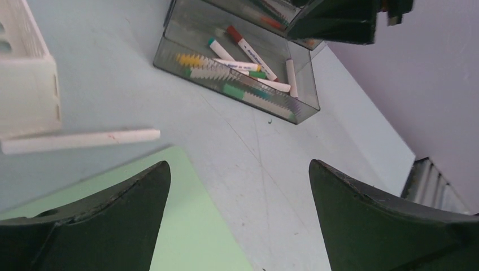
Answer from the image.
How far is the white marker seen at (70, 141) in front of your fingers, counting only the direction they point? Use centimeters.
5.3
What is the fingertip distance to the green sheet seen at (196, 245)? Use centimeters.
12.6
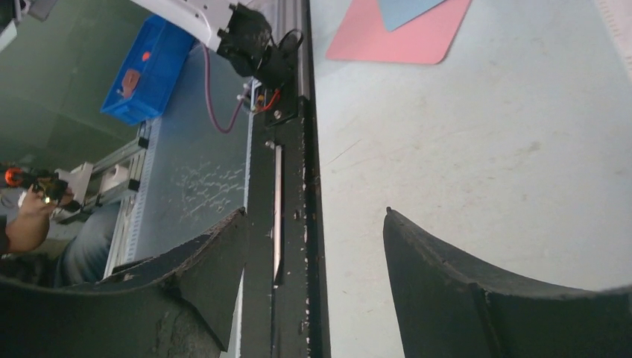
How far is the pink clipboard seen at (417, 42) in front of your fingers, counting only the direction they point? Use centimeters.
36.4
